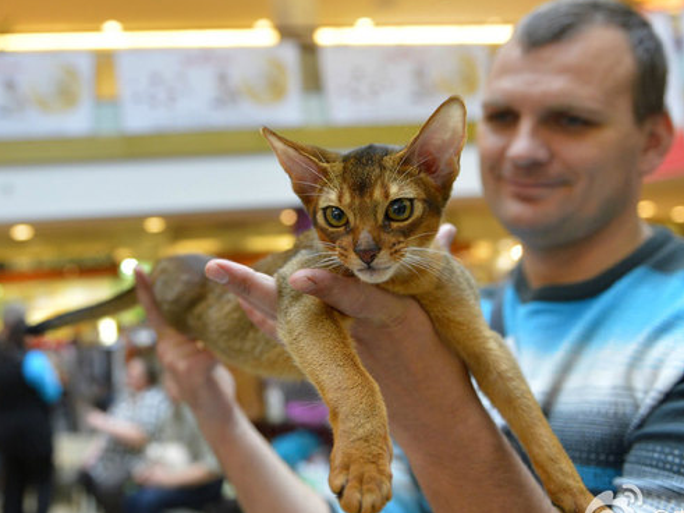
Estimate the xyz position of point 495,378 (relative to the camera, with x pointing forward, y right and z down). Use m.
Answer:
(0.95, 0.23, 0.18)

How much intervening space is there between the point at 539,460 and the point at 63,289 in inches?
45.8

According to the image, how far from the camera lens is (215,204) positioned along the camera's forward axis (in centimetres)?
162

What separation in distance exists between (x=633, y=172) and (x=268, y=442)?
995 millimetres

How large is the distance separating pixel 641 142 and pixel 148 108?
90cm

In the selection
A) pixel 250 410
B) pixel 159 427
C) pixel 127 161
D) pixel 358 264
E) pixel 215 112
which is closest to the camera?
pixel 358 264

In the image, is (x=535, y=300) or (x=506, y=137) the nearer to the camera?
(x=506, y=137)

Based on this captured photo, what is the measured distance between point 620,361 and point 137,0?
1.20 m

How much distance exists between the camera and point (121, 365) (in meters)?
3.58

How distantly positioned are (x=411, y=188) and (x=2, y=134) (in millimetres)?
1417

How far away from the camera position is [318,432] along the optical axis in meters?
1.33

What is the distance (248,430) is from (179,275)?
1.31ft

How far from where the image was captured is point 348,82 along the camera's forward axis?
1.00 m

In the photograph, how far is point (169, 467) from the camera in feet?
9.74

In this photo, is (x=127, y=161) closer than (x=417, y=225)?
No

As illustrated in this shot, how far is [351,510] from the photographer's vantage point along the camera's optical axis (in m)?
0.60

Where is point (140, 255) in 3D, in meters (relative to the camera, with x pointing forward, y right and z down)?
(1.40, -0.46, 0.00)

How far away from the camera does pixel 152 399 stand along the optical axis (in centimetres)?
332

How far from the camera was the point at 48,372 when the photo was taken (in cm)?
384

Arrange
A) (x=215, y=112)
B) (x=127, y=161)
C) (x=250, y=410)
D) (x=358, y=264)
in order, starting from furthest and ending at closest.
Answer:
(x=127, y=161)
(x=250, y=410)
(x=215, y=112)
(x=358, y=264)

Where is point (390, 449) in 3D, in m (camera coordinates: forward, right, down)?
(0.69, 0.05, 0.21)

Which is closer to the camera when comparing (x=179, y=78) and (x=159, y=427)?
(x=179, y=78)

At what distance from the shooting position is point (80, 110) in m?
1.32
